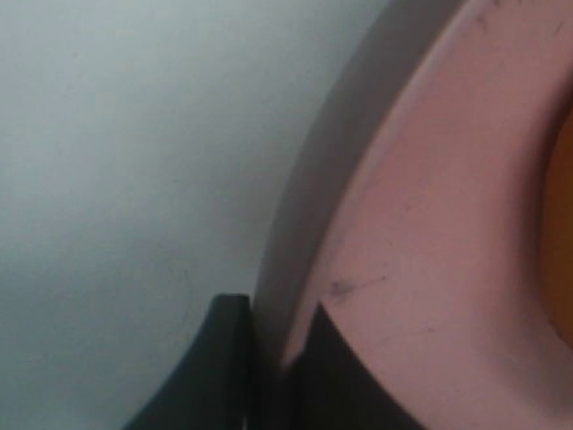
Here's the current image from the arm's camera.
- the pink plate at (444, 211) distance from lens: 12.4 cm.
- closer: the point at (274, 377) or the point at (189, 52): The point at (274, 377).
- estimated depth of the point at (279, 193): 22.7 cm.
